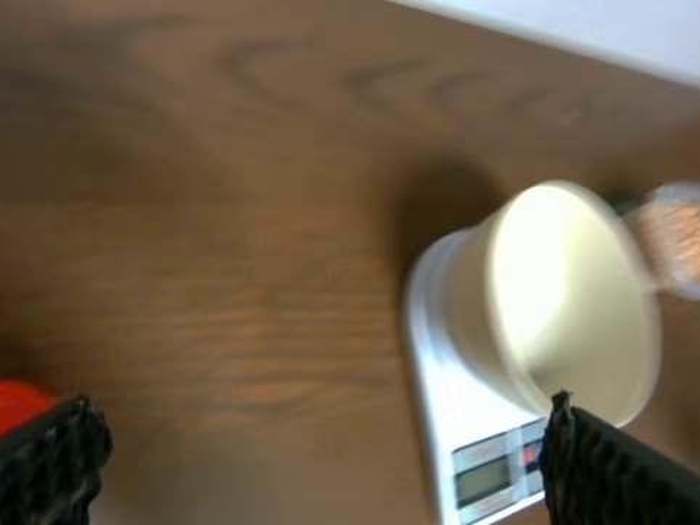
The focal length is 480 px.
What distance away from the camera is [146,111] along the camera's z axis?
31.0 cm

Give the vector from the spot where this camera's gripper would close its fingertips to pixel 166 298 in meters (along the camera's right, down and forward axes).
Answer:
(-0.108, -0.012, 0.192)

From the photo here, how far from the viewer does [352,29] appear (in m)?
0.429

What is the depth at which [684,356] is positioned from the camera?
59.7 centimetres

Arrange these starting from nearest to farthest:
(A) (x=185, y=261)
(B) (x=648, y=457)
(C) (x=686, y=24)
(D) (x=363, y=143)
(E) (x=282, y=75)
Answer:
(B) (x=648, y=457), (A) (x=185, y=261), (E) (x=282, y=75), (D) (x=363, y=143), (C) (x=686, y=24)

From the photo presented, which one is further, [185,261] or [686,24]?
[686,24]

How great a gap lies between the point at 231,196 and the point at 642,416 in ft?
1.598

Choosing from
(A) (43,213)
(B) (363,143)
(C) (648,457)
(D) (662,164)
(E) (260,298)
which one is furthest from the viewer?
(D) (662,164)

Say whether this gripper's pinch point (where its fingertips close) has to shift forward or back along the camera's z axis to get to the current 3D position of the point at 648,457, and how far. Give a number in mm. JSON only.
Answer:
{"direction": "back", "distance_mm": 20}

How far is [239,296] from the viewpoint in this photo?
0.313 meters

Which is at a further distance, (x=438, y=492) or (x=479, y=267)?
(x=438, y=492)

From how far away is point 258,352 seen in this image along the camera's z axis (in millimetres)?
310

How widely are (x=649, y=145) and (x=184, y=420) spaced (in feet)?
2.367

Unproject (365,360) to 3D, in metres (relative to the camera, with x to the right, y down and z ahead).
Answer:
(0.011, 0.073, 0.352)

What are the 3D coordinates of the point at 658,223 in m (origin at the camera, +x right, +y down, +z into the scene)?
(0.314, -0.039, 0.494)

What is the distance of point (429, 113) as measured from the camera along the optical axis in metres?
0.457

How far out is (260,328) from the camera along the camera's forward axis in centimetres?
31.5

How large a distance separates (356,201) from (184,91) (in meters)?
0.152

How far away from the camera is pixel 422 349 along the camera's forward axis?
34.9cm

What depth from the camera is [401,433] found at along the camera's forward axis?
13.86 inches

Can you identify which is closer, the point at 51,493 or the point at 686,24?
the point at 51,493

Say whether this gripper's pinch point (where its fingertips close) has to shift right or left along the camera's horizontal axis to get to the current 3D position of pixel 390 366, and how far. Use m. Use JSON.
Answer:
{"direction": "right", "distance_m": 0.035}

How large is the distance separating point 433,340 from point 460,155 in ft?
0.669

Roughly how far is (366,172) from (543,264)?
0.544ft

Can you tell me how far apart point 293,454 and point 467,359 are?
0.129 meters

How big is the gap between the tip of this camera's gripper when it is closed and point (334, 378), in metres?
0.245

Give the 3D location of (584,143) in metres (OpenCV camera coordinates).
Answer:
(0.288, -0.146, 0.594)
